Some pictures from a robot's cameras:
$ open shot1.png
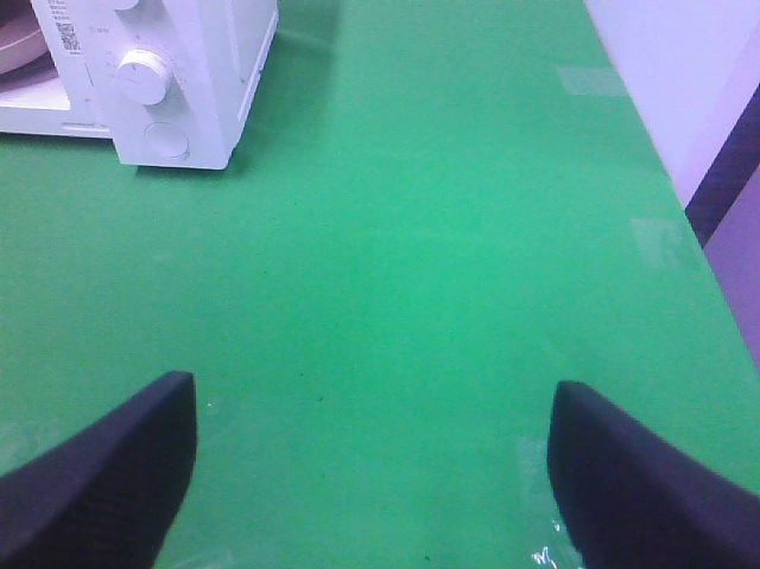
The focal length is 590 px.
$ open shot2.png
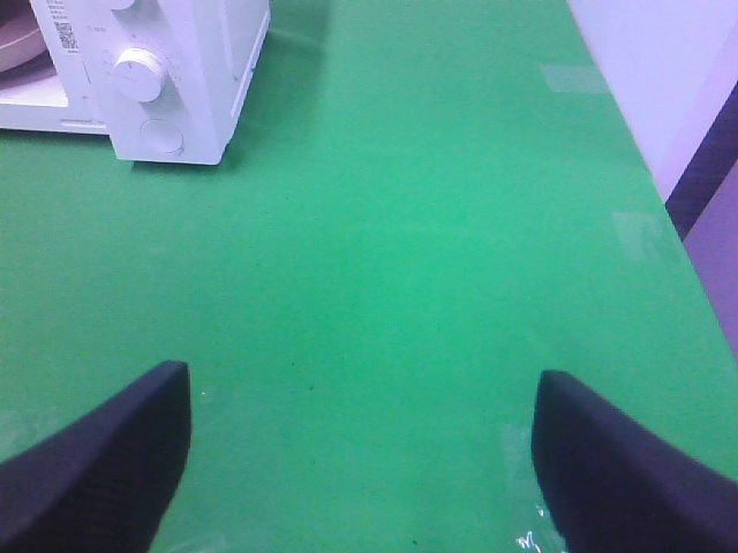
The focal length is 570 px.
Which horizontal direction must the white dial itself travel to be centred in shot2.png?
right
